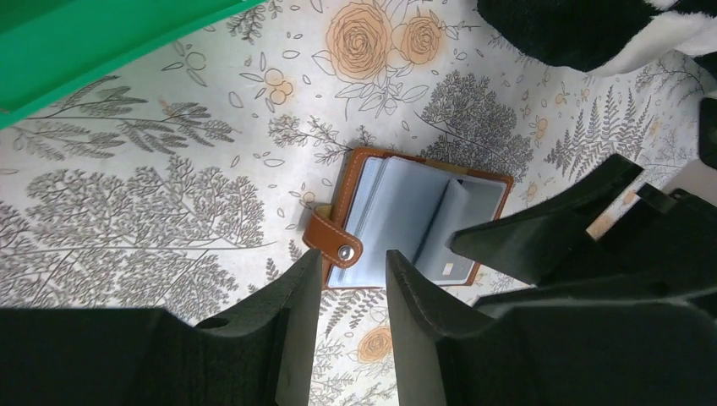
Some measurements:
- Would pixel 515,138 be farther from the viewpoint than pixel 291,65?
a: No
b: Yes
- b
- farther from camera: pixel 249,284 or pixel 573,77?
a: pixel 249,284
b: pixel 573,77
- b
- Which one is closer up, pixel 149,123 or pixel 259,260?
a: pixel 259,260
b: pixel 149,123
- b
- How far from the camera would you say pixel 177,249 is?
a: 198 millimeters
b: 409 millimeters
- a
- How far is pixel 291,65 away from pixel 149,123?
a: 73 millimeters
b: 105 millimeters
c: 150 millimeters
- a
